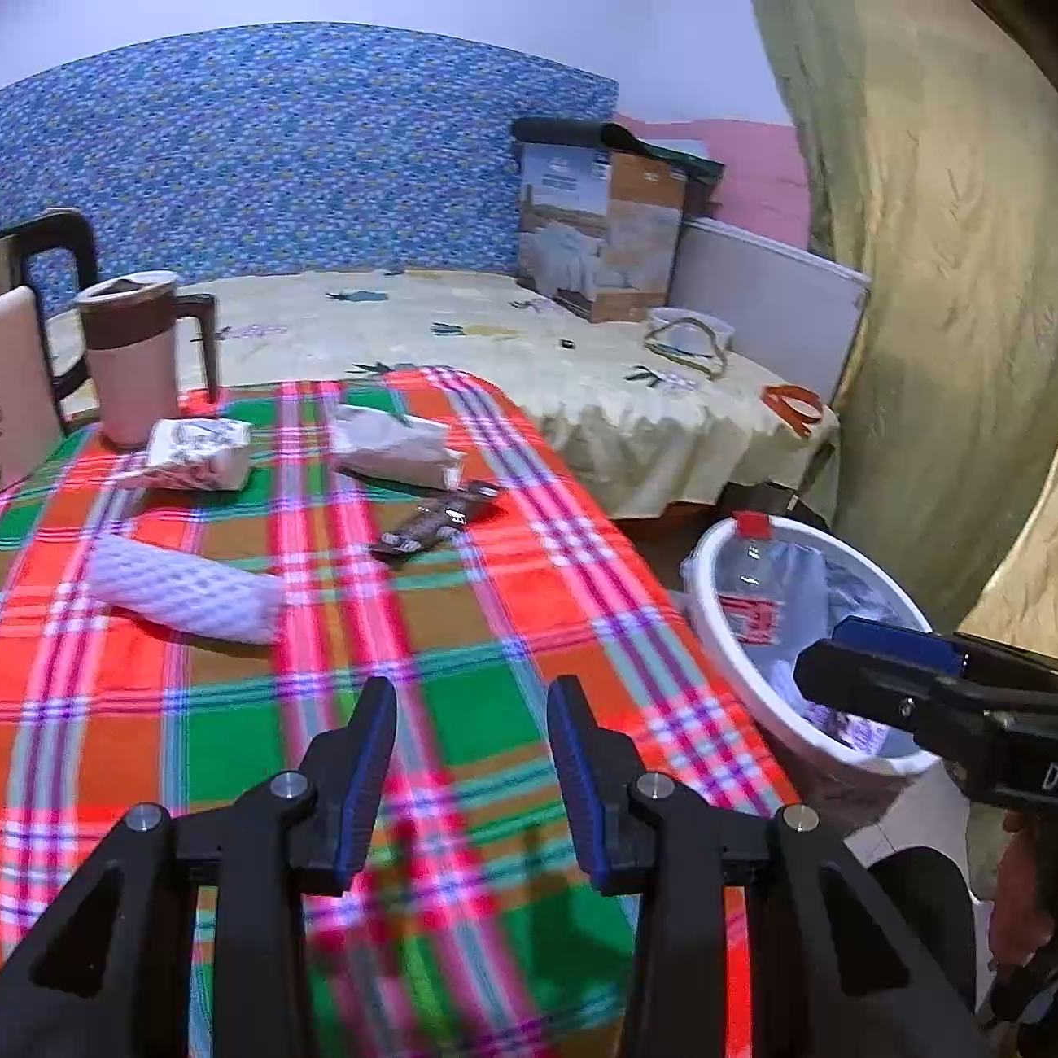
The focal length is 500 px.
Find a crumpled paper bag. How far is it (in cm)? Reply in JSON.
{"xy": [395, 443], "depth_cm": 31.0}
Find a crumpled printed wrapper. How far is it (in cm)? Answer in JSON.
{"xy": [196, 456], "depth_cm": 26.9}
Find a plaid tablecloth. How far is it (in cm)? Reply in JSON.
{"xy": [70, 733], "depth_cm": 16.1}
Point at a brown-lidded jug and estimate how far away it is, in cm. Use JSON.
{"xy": [139, 358], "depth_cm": 29.9}
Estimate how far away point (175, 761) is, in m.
0.17
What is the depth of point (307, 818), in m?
0.07
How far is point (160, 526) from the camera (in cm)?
27.2
